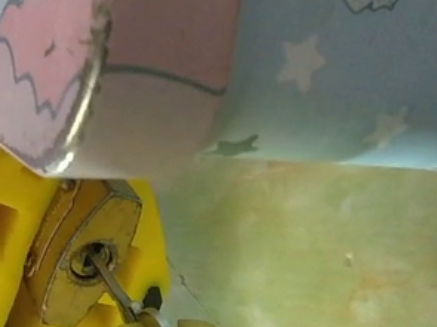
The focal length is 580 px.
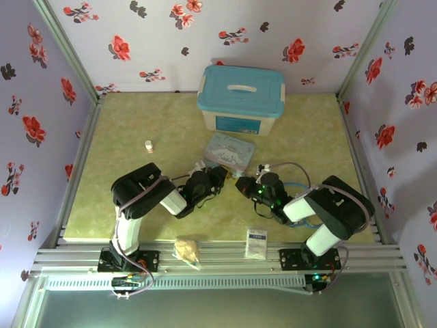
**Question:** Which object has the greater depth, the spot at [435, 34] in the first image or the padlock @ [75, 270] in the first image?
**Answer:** padlock @ [75, 270] in the first image

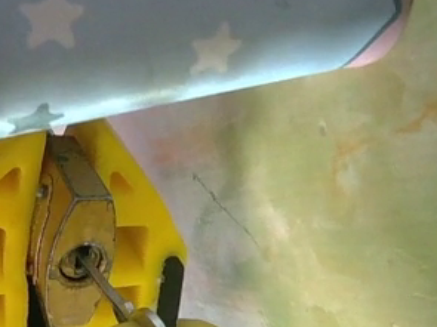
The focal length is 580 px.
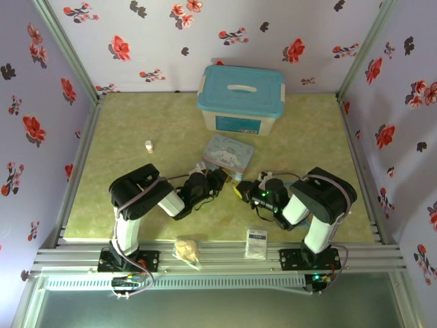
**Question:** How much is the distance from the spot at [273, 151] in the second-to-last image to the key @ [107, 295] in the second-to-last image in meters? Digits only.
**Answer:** 0.046

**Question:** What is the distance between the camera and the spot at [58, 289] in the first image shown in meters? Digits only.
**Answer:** 0.106

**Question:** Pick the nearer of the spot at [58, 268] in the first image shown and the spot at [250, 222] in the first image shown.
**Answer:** spot at [58, 268] in the first image shown

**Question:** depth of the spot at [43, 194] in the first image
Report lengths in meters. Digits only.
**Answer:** 0.111

